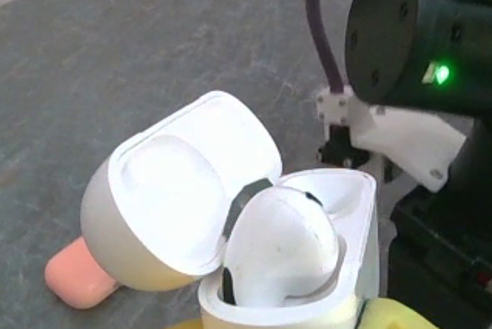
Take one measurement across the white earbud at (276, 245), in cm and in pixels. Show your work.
True span ≈ 1.5 cm
Opposite edges: (227, 245), (340, 245)
Span in the image = 340 − 227 = 113 px
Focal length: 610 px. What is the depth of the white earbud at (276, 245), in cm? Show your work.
Distance = focal length × true span ÷ span in the image = 610 × 1.5 ÷ 113 = 8.1 cm
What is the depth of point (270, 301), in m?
0.08
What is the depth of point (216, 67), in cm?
58.1
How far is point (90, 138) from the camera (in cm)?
50.0
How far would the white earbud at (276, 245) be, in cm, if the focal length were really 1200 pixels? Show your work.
Distance = focal length × true span ÷ span in the image = 1200 × 1.5 ÷ 113 = 15.9 cm
